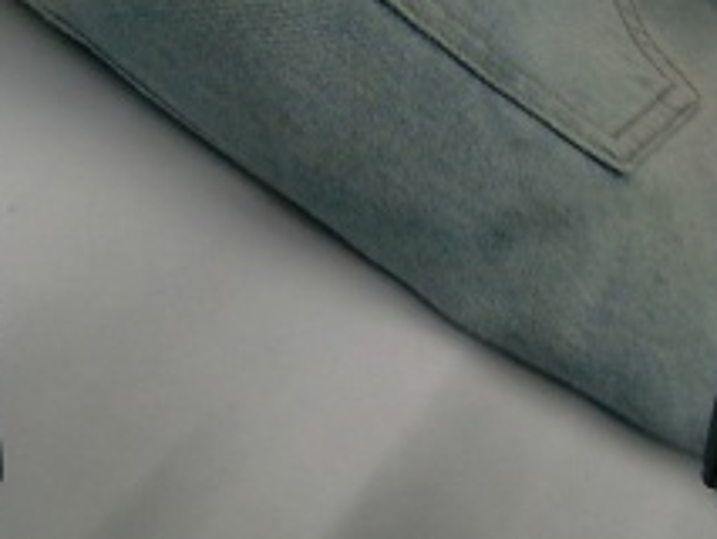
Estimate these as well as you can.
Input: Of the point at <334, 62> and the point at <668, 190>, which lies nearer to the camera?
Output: the point at <334, 62>
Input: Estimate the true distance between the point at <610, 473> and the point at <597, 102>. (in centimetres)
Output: 8.2 cm
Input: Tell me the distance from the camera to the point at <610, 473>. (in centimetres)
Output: 15.2 cm
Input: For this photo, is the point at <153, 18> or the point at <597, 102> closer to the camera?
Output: the point at <153, 18>
